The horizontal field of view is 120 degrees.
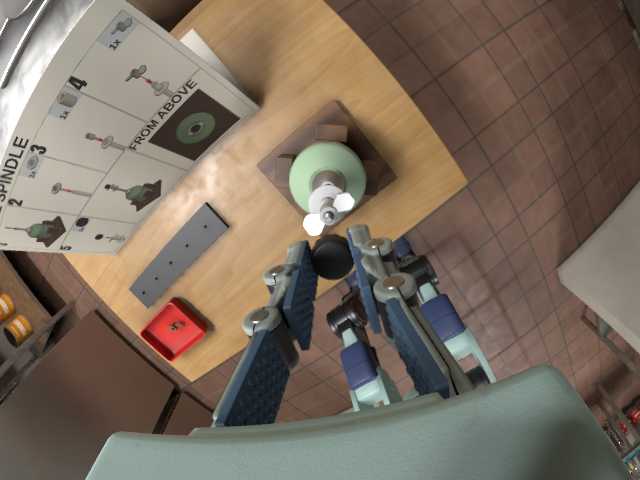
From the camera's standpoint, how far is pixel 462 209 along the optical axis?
1.269 metres

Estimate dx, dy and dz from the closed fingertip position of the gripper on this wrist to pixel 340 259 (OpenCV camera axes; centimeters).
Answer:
(0.5, -0.3, 0.5)

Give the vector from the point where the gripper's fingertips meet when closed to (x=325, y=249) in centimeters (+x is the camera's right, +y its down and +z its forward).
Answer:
(-0.4, -0.9, 0.3)

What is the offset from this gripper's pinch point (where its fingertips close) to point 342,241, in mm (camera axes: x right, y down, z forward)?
(6, -14, 5)

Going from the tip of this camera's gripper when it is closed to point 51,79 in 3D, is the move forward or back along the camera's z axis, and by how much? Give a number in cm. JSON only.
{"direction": "forward", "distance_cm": 2.4}

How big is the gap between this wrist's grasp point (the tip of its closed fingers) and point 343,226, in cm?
34.6

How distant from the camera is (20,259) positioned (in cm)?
143.1

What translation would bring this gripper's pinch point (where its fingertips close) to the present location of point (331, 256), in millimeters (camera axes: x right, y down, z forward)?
(-1, -5, 4)

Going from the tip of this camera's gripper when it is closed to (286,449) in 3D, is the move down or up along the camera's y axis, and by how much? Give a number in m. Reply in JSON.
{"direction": "down", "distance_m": 0.018}

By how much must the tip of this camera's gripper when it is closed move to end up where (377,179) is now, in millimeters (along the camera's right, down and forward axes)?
(73, -98, 243)

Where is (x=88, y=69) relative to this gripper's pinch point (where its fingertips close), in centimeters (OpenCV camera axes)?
(-24.6, -19.1, 4.8)

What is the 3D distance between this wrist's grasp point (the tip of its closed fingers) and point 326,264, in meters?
0.007

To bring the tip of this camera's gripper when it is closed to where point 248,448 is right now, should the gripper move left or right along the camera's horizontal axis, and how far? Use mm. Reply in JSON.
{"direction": "left", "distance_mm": 19}

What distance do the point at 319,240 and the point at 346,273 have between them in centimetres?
2.5

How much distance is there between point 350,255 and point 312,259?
0.022m

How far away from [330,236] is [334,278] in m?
0.025

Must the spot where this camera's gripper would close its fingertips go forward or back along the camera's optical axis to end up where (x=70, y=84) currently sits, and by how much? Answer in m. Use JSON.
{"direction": "forward", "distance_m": 0.046}

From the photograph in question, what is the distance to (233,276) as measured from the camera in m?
0.550

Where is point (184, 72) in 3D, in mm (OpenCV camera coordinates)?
(-162, -200, 303)

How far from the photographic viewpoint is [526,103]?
42.46 inches
